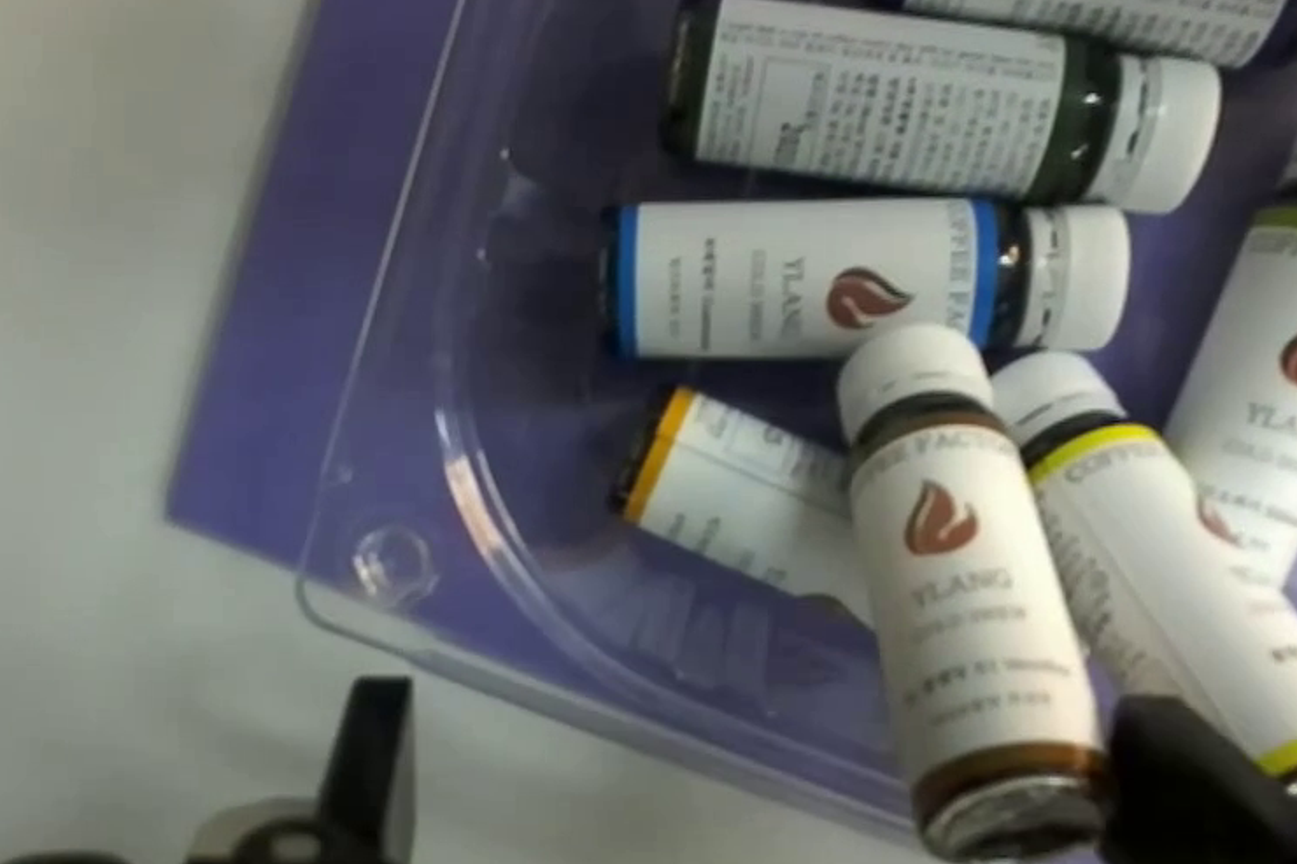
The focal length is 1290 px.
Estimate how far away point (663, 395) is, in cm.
20.9
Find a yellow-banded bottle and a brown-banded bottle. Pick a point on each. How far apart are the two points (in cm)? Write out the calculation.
Yellow-banded bottle: pixel (1254, 654), depth ~ 16.1 cm
Brown-banded bottle: pixel (973, 600), depth ~ 16.4 cm
Offset across the image ~ 3.4 cm
Depth offset = 16.4 - 16.1 = 0.3 cm
Total distance = sqrt(offset across the image**2 + depth offset**2) = sqrt(3.4**2 + 0.3**2) = 3.4 cm
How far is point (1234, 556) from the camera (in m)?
0.173
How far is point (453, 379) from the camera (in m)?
0.229
